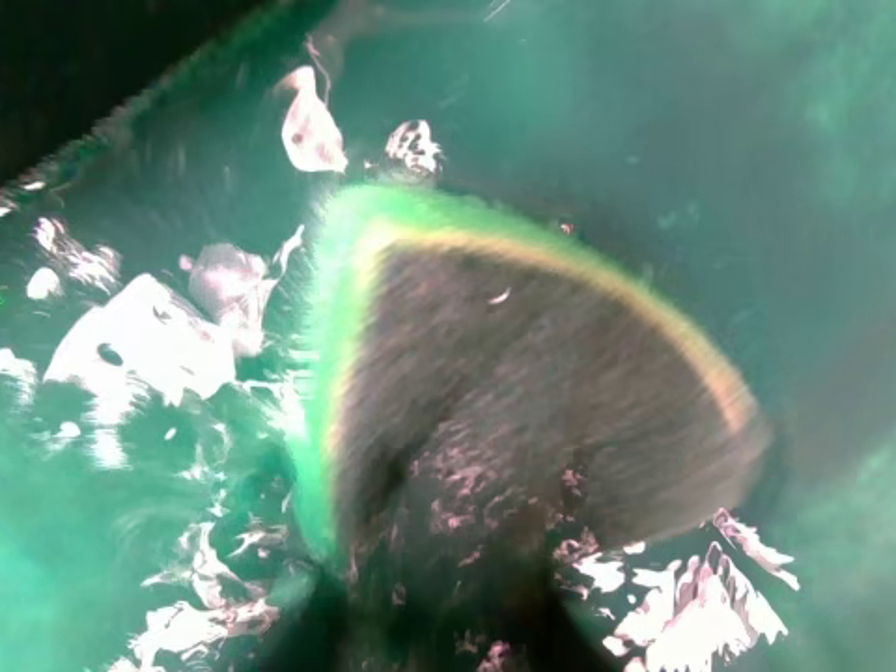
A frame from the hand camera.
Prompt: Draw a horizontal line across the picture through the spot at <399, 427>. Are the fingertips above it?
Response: no

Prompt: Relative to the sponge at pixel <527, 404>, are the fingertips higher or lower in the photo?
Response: lower

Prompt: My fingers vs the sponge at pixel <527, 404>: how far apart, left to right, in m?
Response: 0.013 metres to the right

